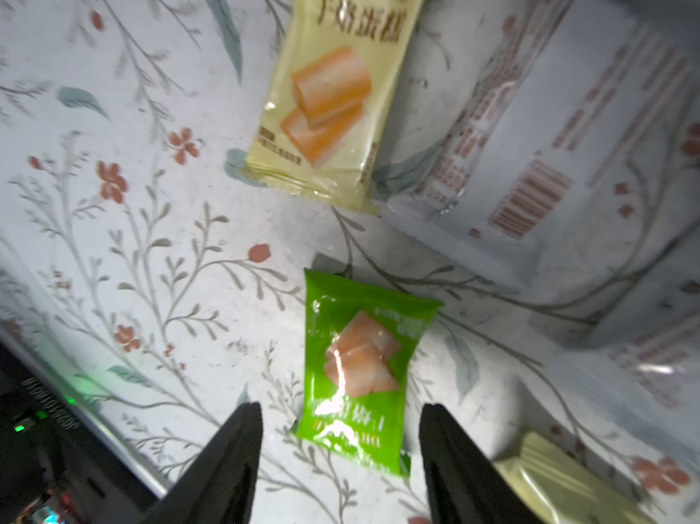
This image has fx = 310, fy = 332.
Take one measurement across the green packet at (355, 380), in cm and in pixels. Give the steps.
Physical size: about 6.6 cm
Edge pixels: (341, 454), (374, 286)
Size in the image = sqrt((374 - 341)^2 + (454 - 286)^2) = 171 px
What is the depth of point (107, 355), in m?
0.17
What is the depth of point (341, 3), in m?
0.09
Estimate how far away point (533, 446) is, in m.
0.10
